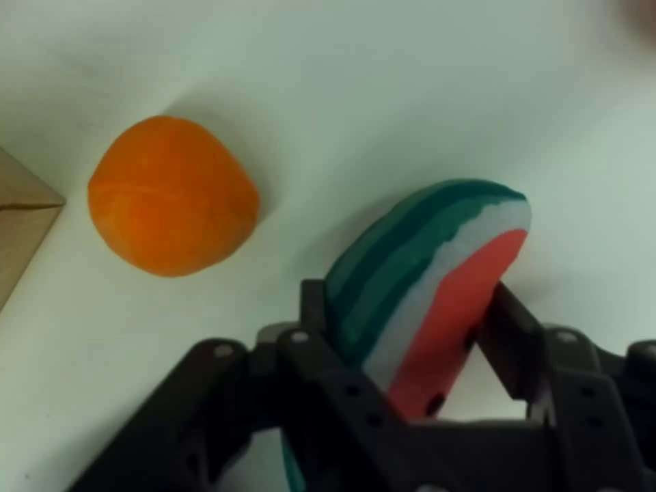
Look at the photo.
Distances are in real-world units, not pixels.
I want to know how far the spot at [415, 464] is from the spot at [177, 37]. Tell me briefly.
About 17.1 cm apart.

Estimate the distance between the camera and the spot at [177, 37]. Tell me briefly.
About 18.6 cm.

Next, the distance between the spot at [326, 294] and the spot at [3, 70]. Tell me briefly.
It comes to 16.6 cm.

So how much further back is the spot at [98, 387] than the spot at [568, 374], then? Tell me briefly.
11.1 cm, approximately.

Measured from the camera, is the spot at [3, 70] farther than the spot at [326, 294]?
Yes

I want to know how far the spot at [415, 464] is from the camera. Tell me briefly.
7.6 cm, roughly.

